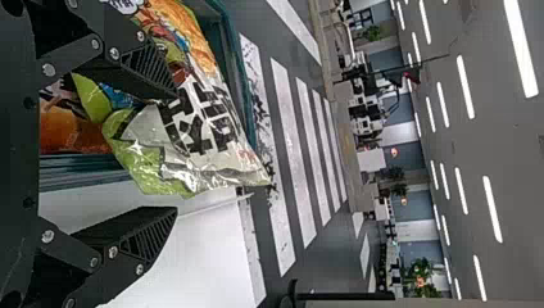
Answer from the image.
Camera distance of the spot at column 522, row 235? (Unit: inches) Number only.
165.9
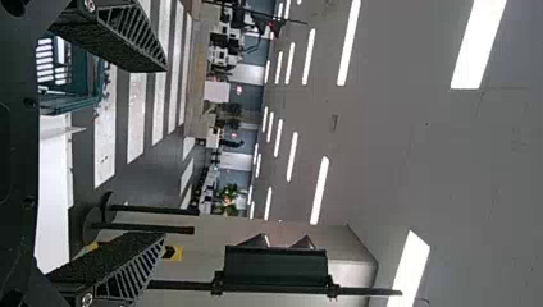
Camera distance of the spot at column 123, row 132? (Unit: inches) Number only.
115.3
